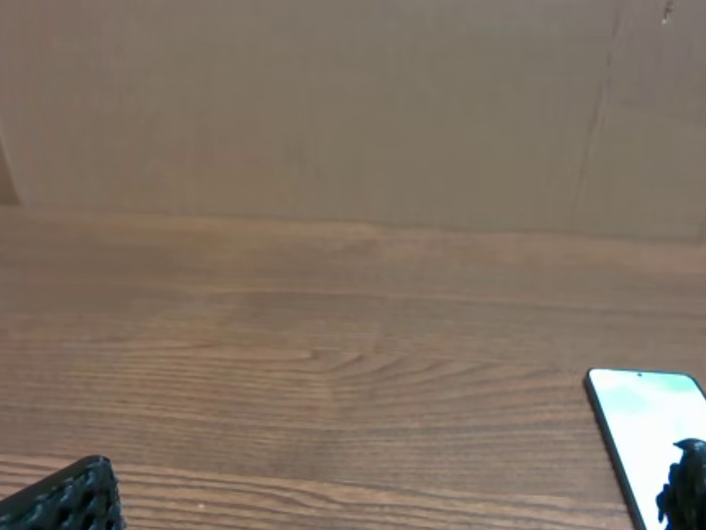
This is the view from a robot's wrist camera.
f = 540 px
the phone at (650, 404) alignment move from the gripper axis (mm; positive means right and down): [181, 147]
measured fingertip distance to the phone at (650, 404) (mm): 316
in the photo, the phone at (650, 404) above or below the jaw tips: above
